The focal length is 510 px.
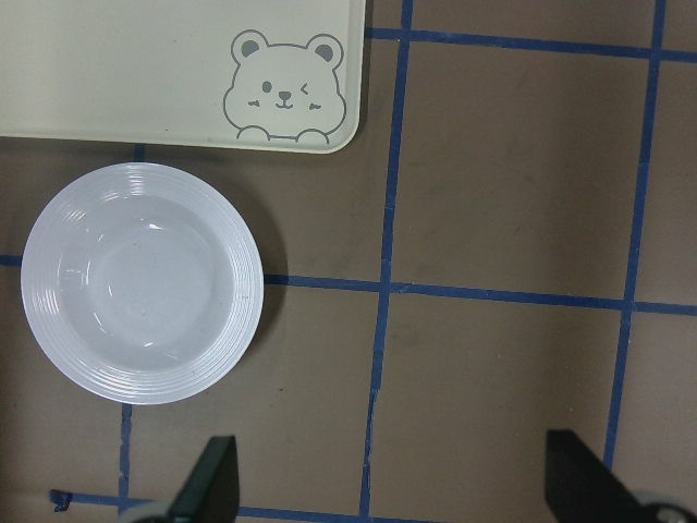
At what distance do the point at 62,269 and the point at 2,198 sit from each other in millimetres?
101

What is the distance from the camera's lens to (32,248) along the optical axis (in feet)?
1.513

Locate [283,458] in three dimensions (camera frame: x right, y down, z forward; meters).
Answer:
(-0.067, 0.197, 0.508)

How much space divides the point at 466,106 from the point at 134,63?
31.7cm

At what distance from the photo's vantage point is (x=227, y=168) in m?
0.487

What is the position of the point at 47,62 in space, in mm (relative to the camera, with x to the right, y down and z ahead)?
(-288, -189, 478)

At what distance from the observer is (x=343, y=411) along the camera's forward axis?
1.652 feet

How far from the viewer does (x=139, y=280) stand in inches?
19.29

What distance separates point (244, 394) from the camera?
19.82 inches

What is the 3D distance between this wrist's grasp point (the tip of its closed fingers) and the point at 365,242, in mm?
340

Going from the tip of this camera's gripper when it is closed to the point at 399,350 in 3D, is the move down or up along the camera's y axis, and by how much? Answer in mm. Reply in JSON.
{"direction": "down", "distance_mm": 30}

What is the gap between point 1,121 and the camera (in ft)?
1.583

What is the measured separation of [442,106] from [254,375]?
12.55 inches

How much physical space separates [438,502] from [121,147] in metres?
0.469

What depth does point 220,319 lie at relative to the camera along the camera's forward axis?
47.8 cm

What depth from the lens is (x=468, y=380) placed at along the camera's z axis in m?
0.500

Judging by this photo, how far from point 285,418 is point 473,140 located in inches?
12.92

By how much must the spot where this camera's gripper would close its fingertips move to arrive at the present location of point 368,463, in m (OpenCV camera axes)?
(0.006, 0.145, 0.347)

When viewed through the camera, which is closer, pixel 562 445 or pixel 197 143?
pixel 562 445

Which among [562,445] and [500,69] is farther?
[500,69]

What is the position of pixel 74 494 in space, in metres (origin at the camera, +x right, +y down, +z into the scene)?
(-0.282, 0.237, 0.514)

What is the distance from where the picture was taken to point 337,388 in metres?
0.502

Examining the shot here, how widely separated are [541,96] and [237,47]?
29.0cm

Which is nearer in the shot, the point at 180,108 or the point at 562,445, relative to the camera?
the point at 562,445

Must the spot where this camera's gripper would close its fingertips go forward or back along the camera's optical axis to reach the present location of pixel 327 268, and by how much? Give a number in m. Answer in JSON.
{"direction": "forward", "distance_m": 0.333}
